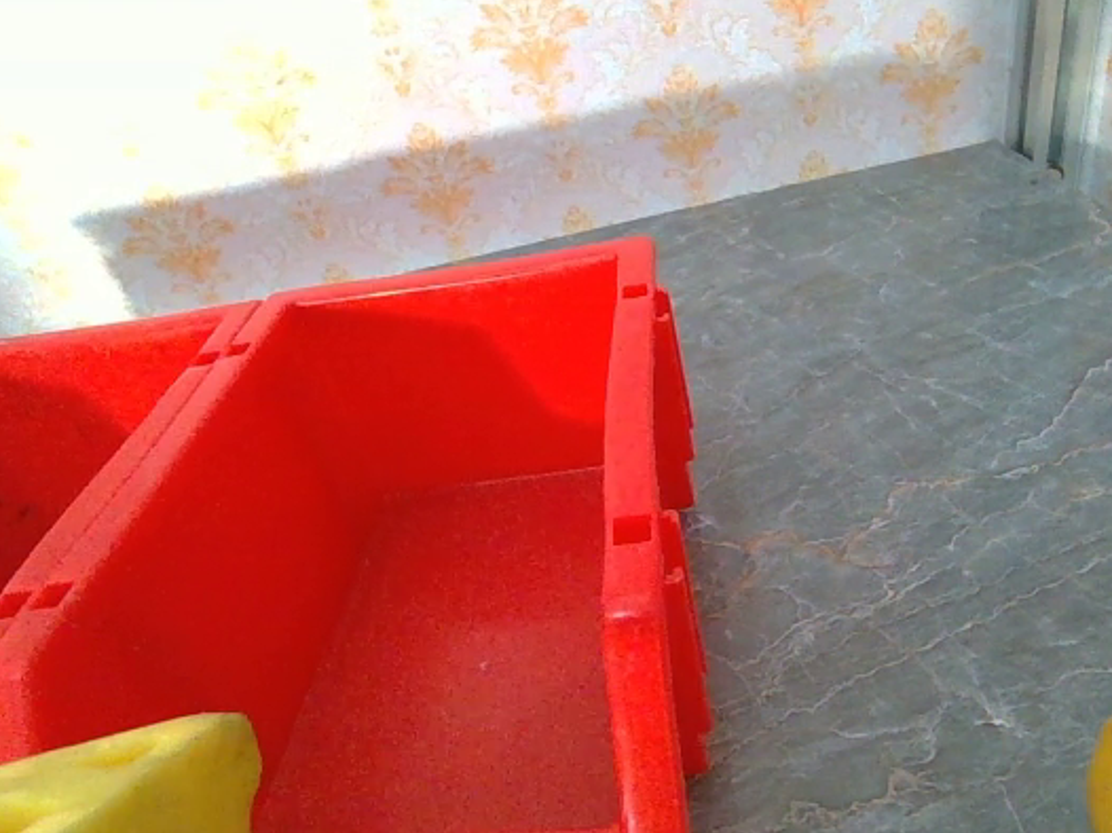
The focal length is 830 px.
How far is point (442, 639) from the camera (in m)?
0.23
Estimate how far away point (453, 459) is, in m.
0.28
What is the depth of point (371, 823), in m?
0.19
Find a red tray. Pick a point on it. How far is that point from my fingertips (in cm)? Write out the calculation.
Where the fingertips would meet: pixel (675, 756), depth ≈ 9.3 cm
Red tray: pixel (394, 542), depth ≈ 26.8 cm
Forward = object depth - fingertip depth = 26.8 - 9.3 = 17.5 cm
Right of the fingertips ≈ -9.1 cm
Down from the fingertips ≈ -0.4 cm
Straight-line distance = √(forward² + right² + down²) = √(17.5² + (-9.1)² + (-0.4)²) = 19.7 cm
